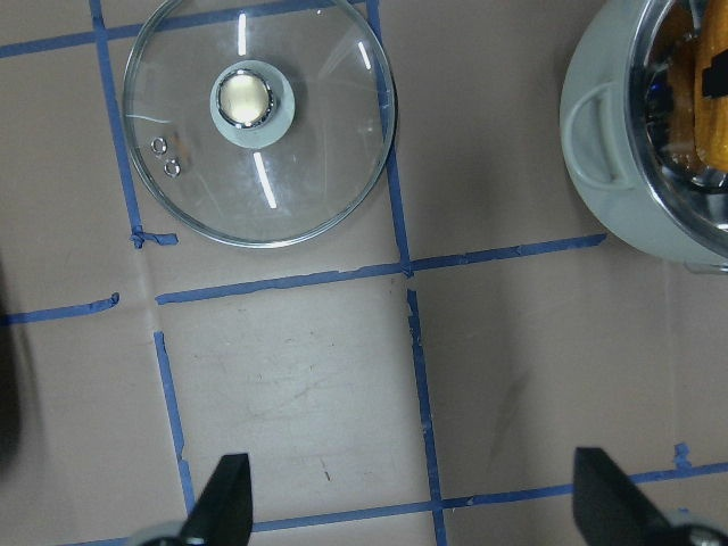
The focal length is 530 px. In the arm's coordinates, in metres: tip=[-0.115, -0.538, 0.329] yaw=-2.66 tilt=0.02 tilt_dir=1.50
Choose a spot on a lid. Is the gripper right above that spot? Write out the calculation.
Lid: at (258, 107)
Going straight down, the gripper lands at: (385, 291)
Error right in the picture ≈ -0.098 m
Error up in the picture ≈ 0.155 m
Picture right, in the arm's axes = (cos(yaw), sin(yaw)) = (cos(-2.66), sin(-2.66)) = (-0.886, -0.463)
Picture up, in the arm's axes = (-sin(yaw), cos(yaw)) = (0.463, -0.886)
Move = error right × picture right + error up × picture up = -0.098 × (-0.886, -0.463) + 0.155 × (0.463, -0.886) = (0.159, -0.092) m
New position = tip + move = (-0.115, -0.538) + (0.159, -0.092) = (0.044, -0.630) m
Distance to move = √(0.159² + (-0.092)²) = 0.184 m
Lined up (within 0.02 m)? 0.184 ≥ 0.02, so no
